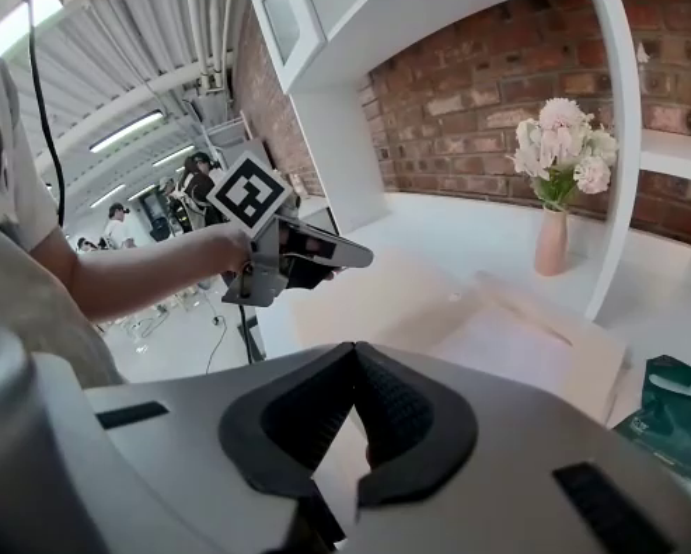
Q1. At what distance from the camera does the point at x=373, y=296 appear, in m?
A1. Approximately 0.444 meters.

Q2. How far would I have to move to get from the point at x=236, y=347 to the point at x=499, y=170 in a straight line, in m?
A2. Approximately 2.042 meters.

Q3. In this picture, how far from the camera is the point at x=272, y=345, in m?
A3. Approximately 0.430 meters.

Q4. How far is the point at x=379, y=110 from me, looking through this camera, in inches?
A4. Approximately 24.2 inches.

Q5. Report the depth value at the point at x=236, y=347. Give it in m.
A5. Approximately 1.708 meters.

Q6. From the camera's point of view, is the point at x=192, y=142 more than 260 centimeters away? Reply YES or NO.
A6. YES.

